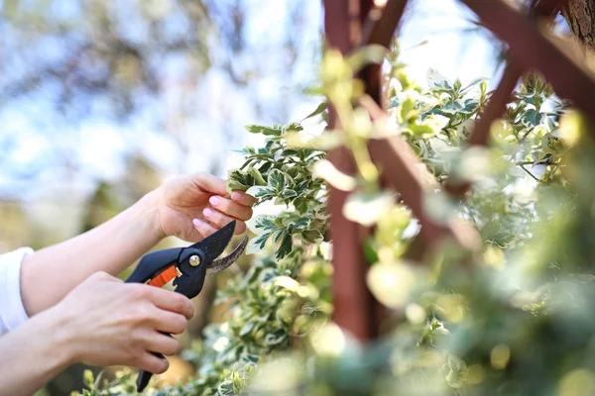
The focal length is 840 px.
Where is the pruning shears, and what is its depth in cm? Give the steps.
Location: (185, 269)
Edge pixels: (138, 390), (231, 222)
Size in pixels = sqrt((231 - 138)^2 + (390 - 222)^2) = 192 px
Real size ≈ 19.5 cm
Depth = focal length * real size / size in pixels = 840 * 19.5 / 192 = 85.3 cm
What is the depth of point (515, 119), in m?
0.932
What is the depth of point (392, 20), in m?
0.590
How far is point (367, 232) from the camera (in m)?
0.562
